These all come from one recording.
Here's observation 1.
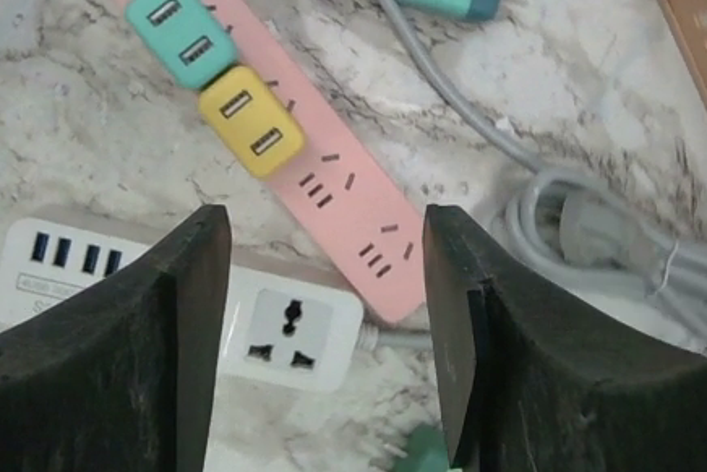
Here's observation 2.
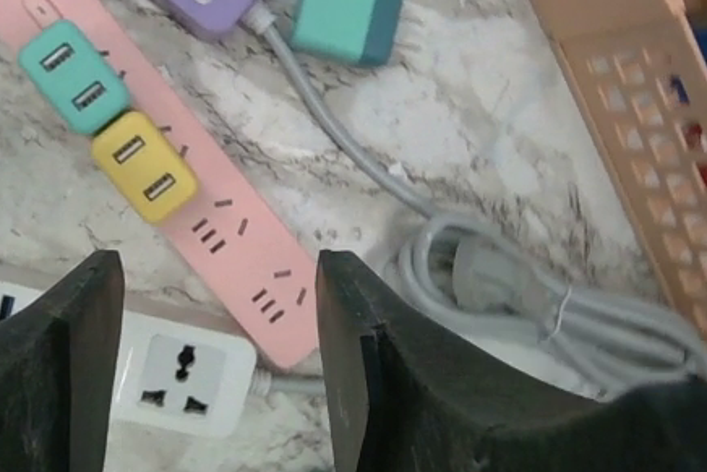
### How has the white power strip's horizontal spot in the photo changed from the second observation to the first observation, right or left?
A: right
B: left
A

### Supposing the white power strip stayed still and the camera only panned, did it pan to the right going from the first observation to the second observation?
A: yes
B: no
A

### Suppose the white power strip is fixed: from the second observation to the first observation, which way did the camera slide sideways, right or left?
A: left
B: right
A

